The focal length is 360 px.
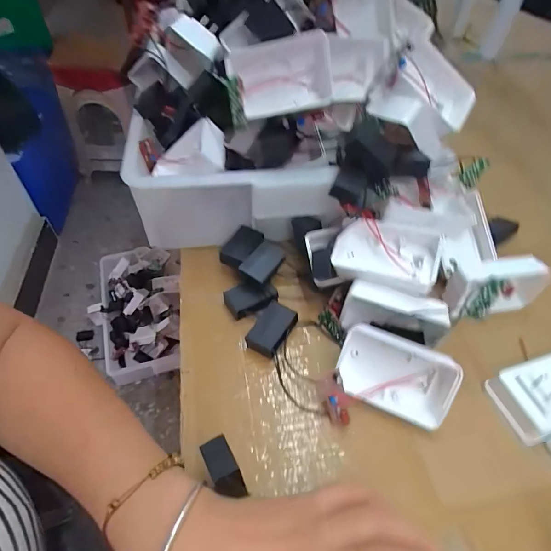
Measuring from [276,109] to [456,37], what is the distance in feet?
3.34

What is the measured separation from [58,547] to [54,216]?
1.51m

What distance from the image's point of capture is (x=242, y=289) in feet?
1.21

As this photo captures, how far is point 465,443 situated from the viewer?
28.7cm

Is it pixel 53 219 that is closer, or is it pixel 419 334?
pixel 419 334

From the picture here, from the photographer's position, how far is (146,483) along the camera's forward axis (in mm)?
198

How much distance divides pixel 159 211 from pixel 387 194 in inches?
8.58

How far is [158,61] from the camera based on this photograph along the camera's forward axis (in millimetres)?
409

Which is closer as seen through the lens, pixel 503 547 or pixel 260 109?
pixel 503 547

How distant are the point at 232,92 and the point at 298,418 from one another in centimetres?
27.9

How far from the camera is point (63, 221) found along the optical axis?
157.0 cm

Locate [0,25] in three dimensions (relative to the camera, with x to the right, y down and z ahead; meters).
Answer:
(-1.370, -1.246, 1.776)

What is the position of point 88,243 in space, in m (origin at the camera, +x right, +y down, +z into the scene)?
(-0.827, -0.140, 1.582)

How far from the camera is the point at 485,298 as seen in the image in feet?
0.95

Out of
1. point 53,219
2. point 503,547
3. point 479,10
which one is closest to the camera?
point 503,547

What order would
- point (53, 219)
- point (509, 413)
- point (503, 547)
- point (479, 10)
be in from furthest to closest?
point (53, 219) → point (479, 10) → point (509, 413) → point (503, 547)

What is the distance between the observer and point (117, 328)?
1.16 meters

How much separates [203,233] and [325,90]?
188mm

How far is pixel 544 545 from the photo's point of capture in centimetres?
24.2

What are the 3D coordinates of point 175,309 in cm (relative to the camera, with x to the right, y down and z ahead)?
(-31.5, 10.6, 112.0)

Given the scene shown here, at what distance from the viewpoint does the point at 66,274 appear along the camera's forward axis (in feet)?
4.59

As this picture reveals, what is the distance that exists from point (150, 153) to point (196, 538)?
0.34 meters

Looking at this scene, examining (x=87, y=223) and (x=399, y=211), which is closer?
(x=399, y=211)
